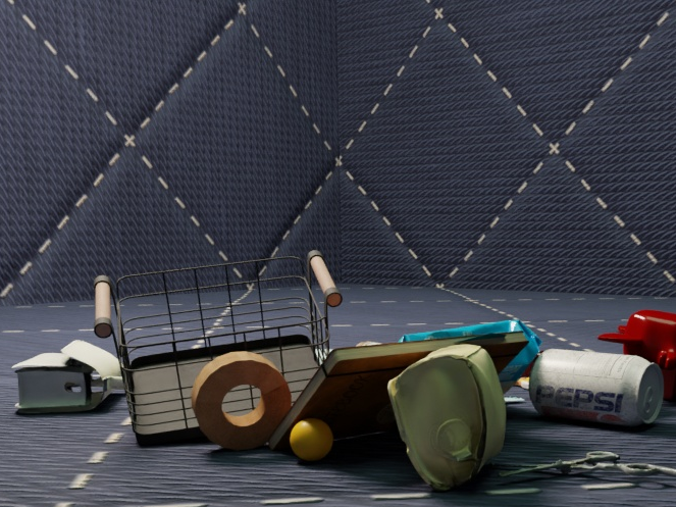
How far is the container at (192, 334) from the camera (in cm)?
99.6
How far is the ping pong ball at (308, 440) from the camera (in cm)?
87.4
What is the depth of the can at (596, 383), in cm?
104.9
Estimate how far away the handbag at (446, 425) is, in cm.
81.4
